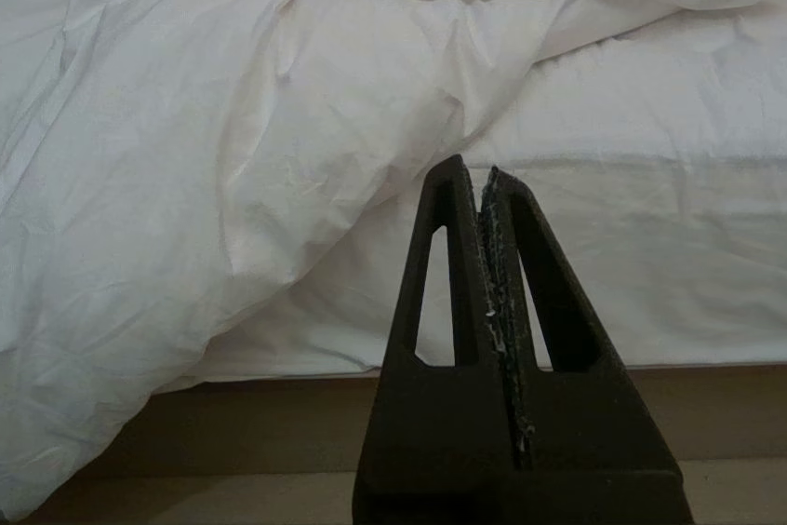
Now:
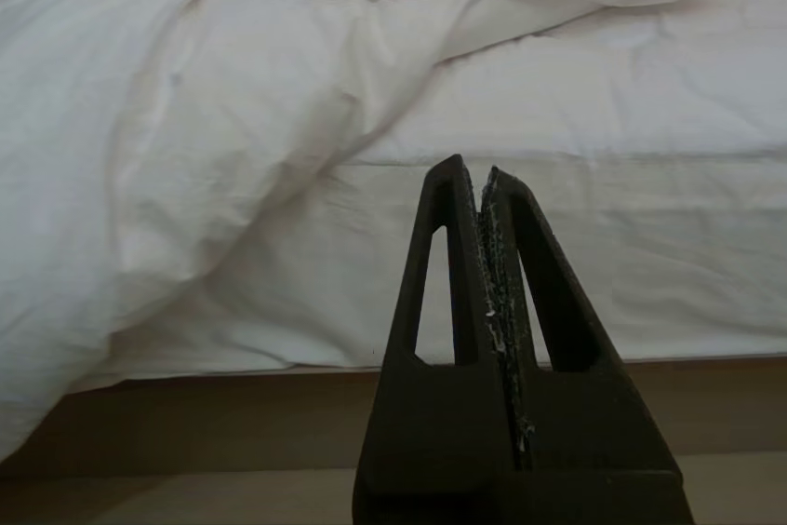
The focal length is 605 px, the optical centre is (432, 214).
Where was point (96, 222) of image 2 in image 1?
[207, 225]
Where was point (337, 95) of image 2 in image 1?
[441, 97]
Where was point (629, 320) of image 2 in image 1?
[709, 324]
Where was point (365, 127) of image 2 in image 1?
[465, 129]
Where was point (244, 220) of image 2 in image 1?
[347, 223]
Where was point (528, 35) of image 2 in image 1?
[610, 38]
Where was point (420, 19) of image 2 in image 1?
[516, 21]
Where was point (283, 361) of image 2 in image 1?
[362, 364]
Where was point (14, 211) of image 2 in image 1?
[128, 213]
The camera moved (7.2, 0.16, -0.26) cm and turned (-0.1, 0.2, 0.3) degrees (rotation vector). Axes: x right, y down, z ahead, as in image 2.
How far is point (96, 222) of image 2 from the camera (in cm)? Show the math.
In image 1: (207, 225)
Lens distortion: small
Corrected for the turn = (207, 225) rotated by (0.1, -0.2, -0.3) degrees = (205, 225)
Parallax in x = 205 - 96 = 109 px
Pixels from centre = 205 - 432 = -227 px
Depth = (focal length * move right - pixels from centre * move ahead) / parallax = (605 * 7.2 - (-227) * (-0.26)) / 109 = (4356 - 59.02) / 109 = 4296.98 / 109 = 39.4 cm
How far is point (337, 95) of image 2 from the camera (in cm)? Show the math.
In image 1: (441, 97)
Lens distortion: small
Corrected for the turn = (441, 97) rotated by (0.1, -0.2, -0.3) degrees = (438, 96)
Parallax in x = 438 - 337 = 101 px
Pixels from centre = 438 - 432 = 6 px
Depth = (focal length * move right - pixels from centre * move ahead) / parallax = (605 * 7.2 - 6 * (-0.26)) / 101 = (4356 - (-1.56)) / 101 = 4357.56 / 101 = 43.1 cm
